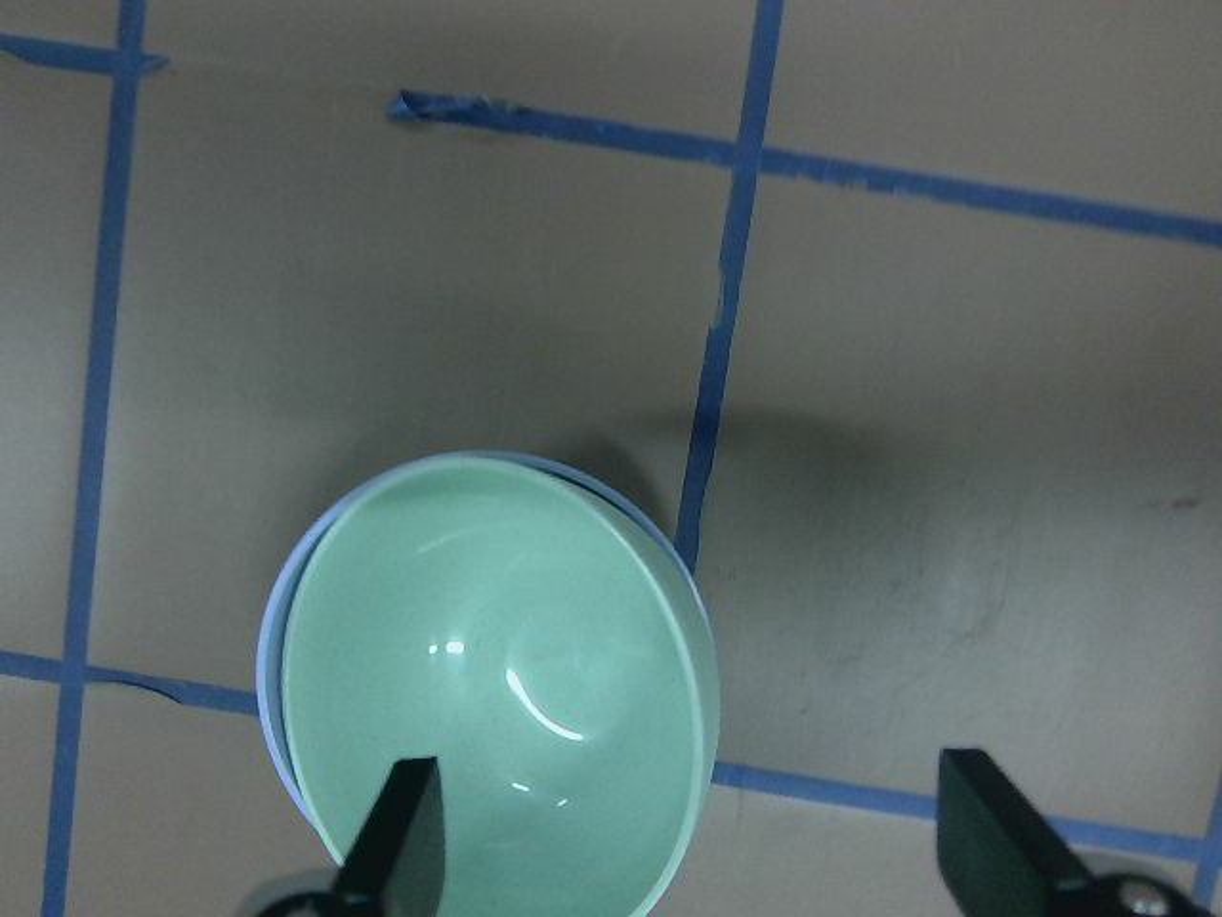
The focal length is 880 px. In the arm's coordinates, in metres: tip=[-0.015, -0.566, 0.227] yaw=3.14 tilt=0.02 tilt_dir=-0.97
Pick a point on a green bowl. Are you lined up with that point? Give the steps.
Green bowl: pixel (489, 621)
Where the gripper would land: (652, 551)
Gap right in the picture ≈ -0.063 m
Gap up in the picture ≈ -0.018 m
Picture right, in the arm's axes = (cos(yaw), sin(yaw)) = (cos(3.14), sin(3.14)) = (-1.000, 0.002)
Picture up, in the arm's axes = (-sin(yaw), cos(yaw)) = (-0.002, -1.000)
Move = gap right × picture right + gap up × picture up = -0.063 × (-1.000, 0.002) + (-0.018) × (-0.002, -1.000) = (0.063, 0.018) m
New position = tip + move = (-0.015, -0.566) + (0.063, 0.018) = (0.048, -0.548) m
Distance to move = √(0.063² + 0.018²) = 0.066 m
Lined up (within 0.02 m)? 0.066 ≥ 0.02, so no
